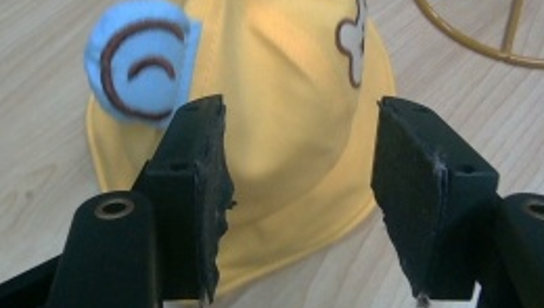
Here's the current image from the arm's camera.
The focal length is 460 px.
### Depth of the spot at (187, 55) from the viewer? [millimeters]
166 millimeters

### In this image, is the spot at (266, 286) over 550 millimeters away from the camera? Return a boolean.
false

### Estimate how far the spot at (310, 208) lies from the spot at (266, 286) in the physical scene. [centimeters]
5 centimeters

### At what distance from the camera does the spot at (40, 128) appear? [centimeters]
28 centimeters

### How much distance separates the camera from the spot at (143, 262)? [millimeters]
61 millimeters

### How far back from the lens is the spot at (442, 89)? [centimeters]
28 centimeters

